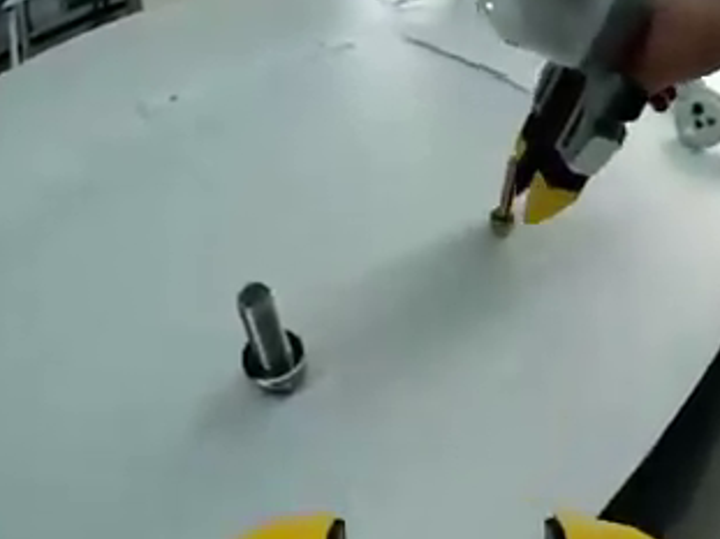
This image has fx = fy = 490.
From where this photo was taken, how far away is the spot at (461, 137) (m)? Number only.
0.454
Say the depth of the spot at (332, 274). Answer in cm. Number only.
33.3
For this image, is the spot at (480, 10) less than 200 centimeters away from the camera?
Yes
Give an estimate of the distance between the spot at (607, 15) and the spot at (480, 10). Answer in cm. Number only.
69.1
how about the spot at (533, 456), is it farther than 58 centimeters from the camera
No
